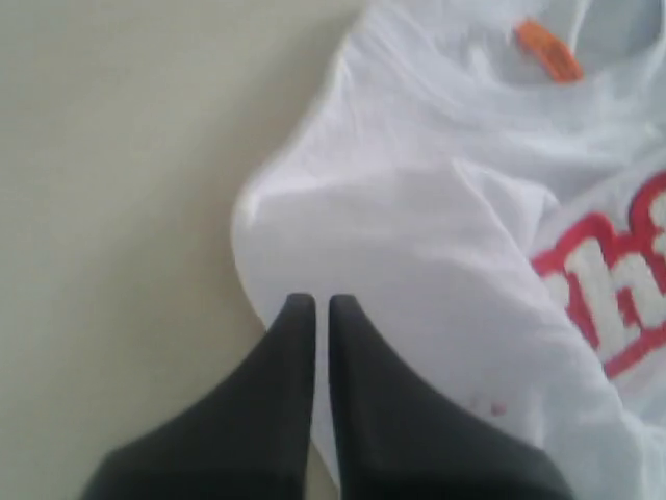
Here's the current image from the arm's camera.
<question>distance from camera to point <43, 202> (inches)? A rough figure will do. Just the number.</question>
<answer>7</answer>
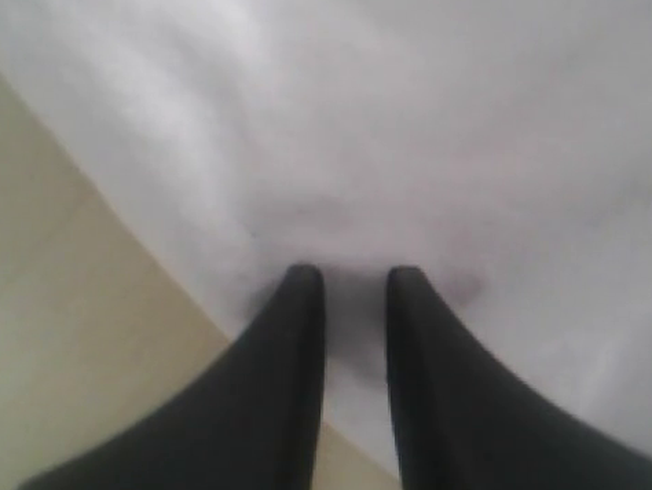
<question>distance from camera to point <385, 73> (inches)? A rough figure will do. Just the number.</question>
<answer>5</answer>
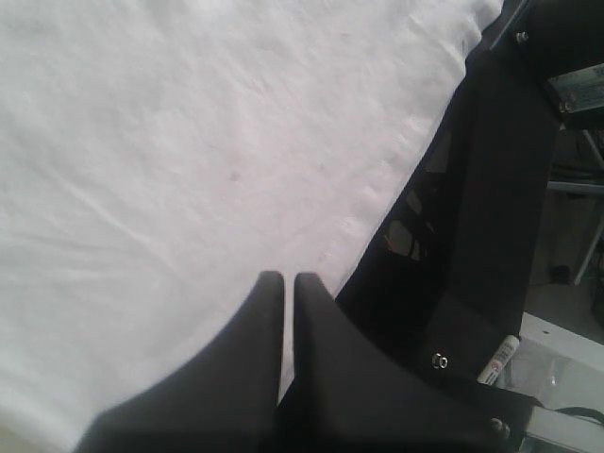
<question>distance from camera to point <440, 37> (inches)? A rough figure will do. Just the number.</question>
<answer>14</answer>
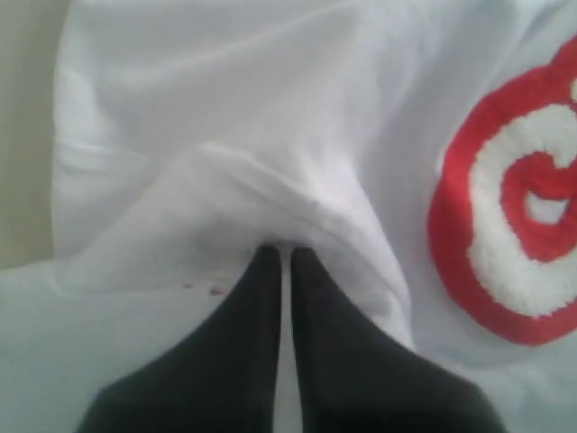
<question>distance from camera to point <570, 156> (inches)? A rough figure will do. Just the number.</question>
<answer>6</answer>
